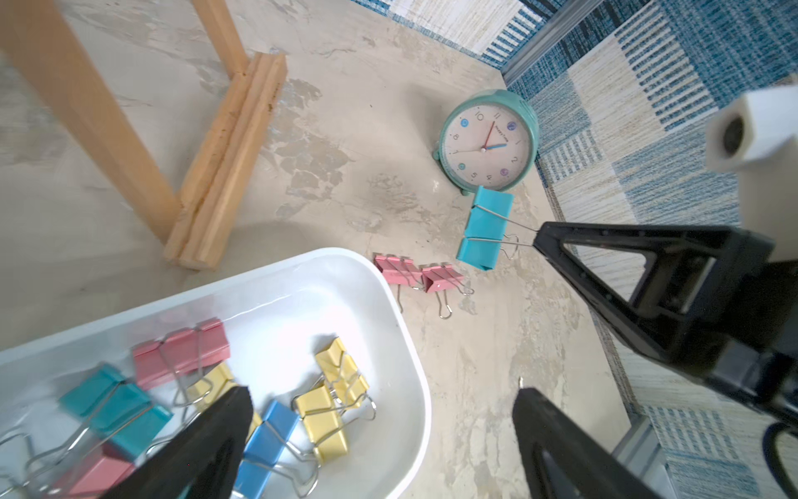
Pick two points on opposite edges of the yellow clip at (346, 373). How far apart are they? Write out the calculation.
Physical size ≈ 2.6 cm
Edges: (330, 383), (356, 367)
Size in the image = √((356 - 330)² + (383 - 367)²) = 31 px
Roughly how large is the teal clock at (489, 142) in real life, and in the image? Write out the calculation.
Physical size ≈ 12.0 cm
Edges: (458, 106), (521, 179)
Size in the image = √((521 - 458)² + (179 - 106)²) = 96 px
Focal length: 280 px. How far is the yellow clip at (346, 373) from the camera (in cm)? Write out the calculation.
Depth = focal length · physical size / size in the image = 280 · 2.6 / 31 = 23.5 cm
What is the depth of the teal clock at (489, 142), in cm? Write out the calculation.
Depth = focal length · physical size / size in the image = 280 · 12.0 / 96 = 35.0 cm
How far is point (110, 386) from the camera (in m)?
0.164
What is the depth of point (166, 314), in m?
0.155
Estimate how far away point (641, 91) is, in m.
0.486
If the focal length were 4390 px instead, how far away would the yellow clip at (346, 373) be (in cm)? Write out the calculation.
Depth = focal length · physical size / size in the image = 4390 · 2.6 / 31 = 368.2 cm
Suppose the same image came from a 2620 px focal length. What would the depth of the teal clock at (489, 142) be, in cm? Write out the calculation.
Depth = focal length · physical size / size in the image = 2620 · 12.0 / 96 = 327.5 cm
